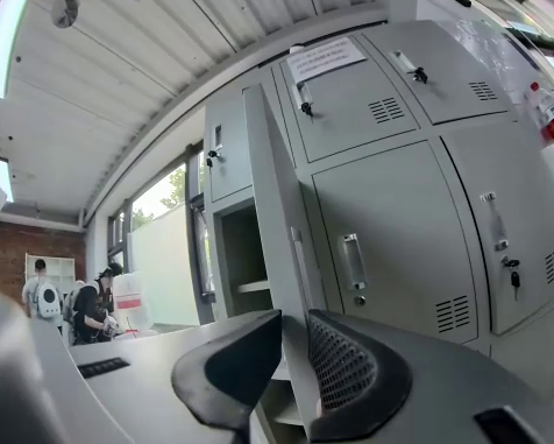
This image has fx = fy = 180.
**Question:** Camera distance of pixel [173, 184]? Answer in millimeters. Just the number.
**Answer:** 1901

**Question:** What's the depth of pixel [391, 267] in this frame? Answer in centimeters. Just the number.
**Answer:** 27.7

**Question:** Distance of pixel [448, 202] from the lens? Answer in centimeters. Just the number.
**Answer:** 23.9

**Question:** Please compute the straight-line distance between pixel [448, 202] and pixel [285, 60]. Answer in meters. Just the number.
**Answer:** 0.631

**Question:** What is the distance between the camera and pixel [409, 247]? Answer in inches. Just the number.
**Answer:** 10.5

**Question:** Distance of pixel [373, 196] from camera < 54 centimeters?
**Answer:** Yep.

